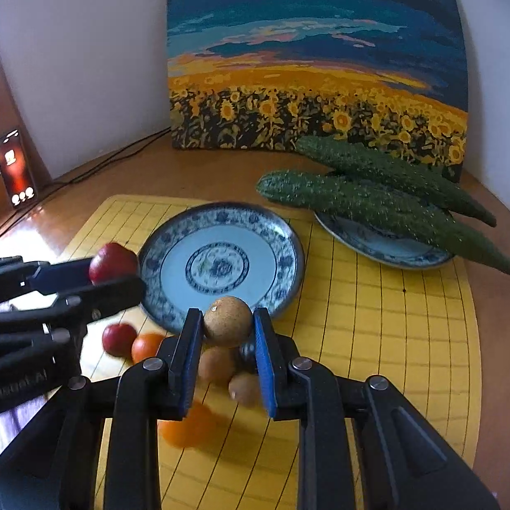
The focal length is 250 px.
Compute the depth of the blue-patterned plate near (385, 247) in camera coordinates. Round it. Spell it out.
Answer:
twenty centimetres
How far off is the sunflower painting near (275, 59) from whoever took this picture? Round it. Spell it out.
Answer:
twenty-nine centimetres
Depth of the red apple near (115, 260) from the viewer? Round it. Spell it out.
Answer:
thirteen centimetres
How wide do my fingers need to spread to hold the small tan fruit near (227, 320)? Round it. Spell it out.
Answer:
two centimetres
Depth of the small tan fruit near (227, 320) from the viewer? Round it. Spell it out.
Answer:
eleven centimetres
